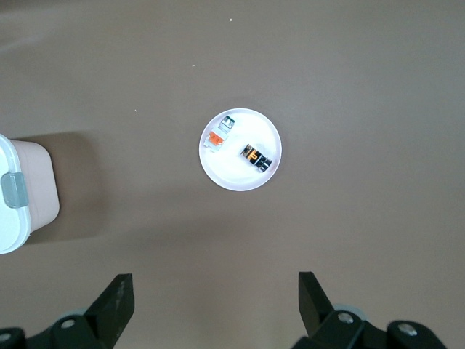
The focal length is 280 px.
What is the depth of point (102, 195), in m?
0.674
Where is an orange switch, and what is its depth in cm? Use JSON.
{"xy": [255, 157], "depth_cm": 61.7}
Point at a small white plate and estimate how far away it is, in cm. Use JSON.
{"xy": [237, 174], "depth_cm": 65.3}
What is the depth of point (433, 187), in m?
0.638
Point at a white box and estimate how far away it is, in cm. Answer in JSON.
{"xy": [11, 211], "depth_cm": 52.0}
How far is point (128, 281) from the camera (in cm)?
14.5
